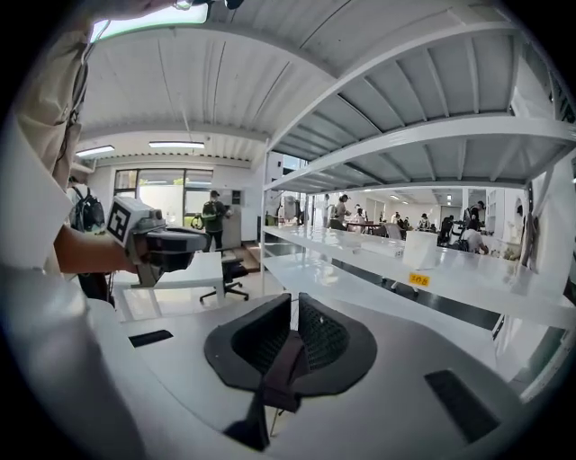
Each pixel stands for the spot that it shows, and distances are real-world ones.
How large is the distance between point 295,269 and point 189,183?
180.37 inches

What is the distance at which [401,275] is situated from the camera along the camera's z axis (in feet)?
1.08

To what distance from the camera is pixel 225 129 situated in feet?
7.07

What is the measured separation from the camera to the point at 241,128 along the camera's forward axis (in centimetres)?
230.6

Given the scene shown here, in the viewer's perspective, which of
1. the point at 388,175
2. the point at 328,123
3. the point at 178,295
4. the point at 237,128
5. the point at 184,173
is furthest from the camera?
the point at 184,173

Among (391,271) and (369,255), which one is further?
(369,255)

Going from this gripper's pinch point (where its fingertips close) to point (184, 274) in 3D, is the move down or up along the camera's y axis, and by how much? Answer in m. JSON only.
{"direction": "down", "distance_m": 0.255}

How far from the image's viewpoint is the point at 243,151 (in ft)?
11.39

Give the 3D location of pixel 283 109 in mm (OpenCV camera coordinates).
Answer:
(-190, -1956, 1795)

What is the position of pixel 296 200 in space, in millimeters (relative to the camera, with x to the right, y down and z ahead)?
(77, -1062, 5164)

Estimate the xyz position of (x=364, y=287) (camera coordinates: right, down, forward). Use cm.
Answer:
(53.8, 45.2, 92.4)

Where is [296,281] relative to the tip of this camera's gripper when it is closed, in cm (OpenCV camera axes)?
(2.3, 37.2, 92.6)

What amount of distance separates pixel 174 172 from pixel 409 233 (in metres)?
5.47

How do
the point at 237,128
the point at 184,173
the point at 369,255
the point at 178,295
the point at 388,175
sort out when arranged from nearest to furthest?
the point at 369,255
the point at 388,175
the point at 178,295
the point at 237,128
the point at 184,173

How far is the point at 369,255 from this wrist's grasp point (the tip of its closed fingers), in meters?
0.43

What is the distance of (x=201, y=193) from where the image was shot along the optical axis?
3920 mm

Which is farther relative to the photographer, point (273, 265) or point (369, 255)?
point (273, 265)

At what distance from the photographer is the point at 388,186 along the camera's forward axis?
84.0 cm

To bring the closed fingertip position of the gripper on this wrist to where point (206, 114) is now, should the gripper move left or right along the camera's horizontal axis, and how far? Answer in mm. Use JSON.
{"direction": "left", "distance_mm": 1543}

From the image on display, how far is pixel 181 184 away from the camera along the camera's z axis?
138.21 inches

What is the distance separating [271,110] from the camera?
183.7 cm

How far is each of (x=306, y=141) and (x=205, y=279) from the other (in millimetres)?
1391

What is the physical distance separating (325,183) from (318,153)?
54.3 centimetres

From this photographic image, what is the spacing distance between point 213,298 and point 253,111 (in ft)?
9.77

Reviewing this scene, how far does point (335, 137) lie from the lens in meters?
1.03

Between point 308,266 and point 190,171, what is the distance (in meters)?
4.78

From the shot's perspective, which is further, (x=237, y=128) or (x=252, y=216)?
(x=252, y=216)
